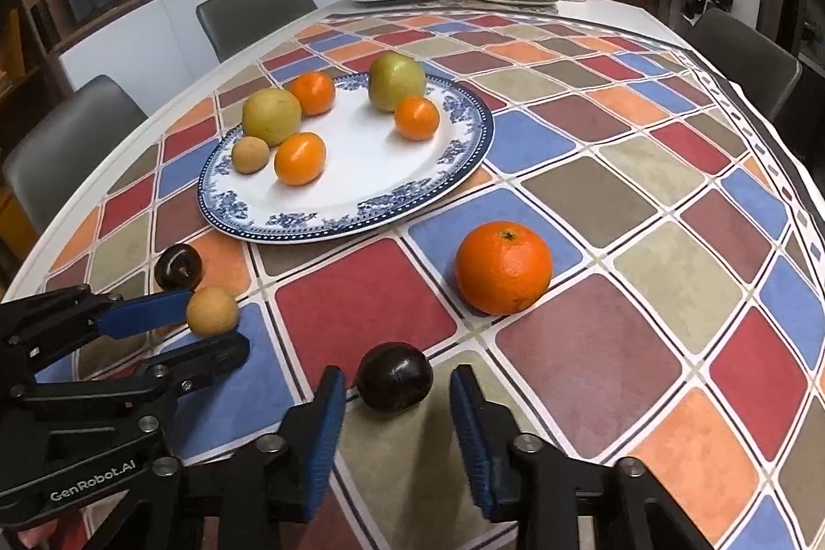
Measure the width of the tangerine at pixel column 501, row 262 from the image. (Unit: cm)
approx. 4.0 cm
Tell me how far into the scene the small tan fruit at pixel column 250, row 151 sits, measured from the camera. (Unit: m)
approx. 0.230 m
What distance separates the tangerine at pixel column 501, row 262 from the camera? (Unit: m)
approx. 0.132 m
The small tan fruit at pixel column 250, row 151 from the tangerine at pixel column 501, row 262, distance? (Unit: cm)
approx. 19.2 cm
